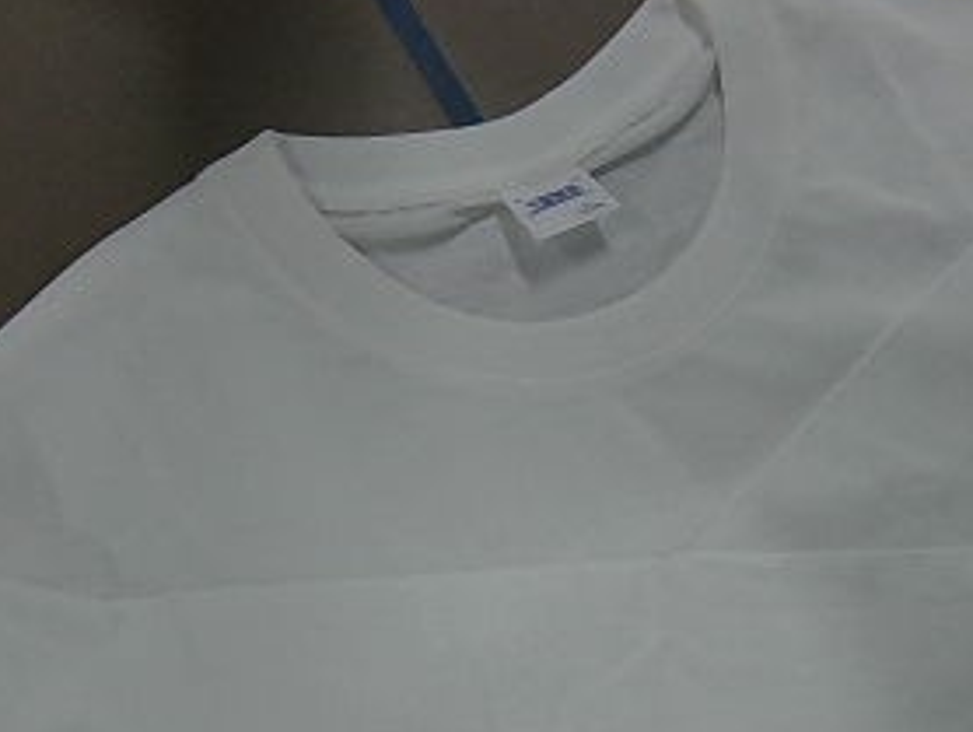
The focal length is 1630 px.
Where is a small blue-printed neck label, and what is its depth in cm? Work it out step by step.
Pixel: (565, 204)
Edge pixels: (514, 218), (605, 192)
Apparent size = sqrt((605 - 514)^2 + (218 - 192)^2) = 95 px
True size: about 3.1 cm
Distance from the camera = focal length * true size / apparent size = 1630 * 3.1 / 95 = 53.2 cm
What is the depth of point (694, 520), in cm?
48.2
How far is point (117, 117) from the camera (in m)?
0.50
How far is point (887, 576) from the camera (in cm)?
48.4
